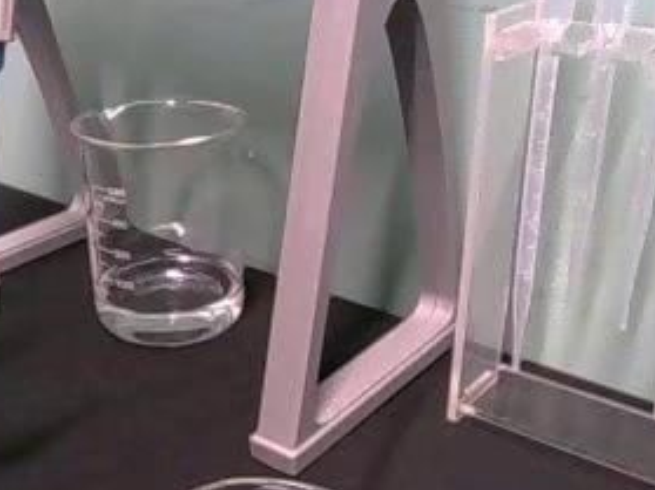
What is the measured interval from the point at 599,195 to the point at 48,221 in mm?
365

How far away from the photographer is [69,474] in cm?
38.8

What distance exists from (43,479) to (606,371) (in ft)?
0.90

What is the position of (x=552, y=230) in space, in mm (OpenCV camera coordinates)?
(106, -6, 456)

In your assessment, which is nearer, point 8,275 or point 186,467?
point 186,467

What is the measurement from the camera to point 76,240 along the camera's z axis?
0.63 meters

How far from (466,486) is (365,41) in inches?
7.39

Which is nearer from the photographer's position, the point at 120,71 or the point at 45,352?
the point at 45,352

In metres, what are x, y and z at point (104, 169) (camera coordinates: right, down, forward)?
(-0.112, -0.037, 0.457)

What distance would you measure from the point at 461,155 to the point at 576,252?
7.2 centimetres

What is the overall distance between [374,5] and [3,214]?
1.322 feet

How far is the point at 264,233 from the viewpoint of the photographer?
0.59 m

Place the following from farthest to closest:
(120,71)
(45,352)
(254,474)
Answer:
(120,71) > (45,352) > (254,474)

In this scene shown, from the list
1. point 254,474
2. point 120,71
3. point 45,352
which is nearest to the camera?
point 254,474

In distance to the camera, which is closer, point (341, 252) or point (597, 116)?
point (597, 116)

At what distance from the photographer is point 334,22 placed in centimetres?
36.1

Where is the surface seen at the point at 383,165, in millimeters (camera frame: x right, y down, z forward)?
(29, -42, 512)

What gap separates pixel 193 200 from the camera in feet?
1.54

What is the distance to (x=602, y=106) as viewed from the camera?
422 mm

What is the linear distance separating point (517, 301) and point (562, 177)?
0.06 m

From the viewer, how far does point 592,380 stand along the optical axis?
474 mm

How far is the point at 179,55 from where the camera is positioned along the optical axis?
579mm

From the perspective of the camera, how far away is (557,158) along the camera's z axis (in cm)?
44.0
